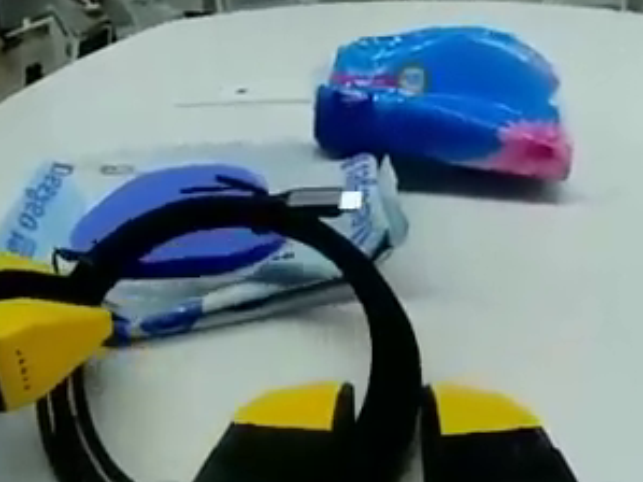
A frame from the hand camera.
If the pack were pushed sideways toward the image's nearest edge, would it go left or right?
left
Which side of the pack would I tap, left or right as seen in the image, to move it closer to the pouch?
left
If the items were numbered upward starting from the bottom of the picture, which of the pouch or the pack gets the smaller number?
the pack
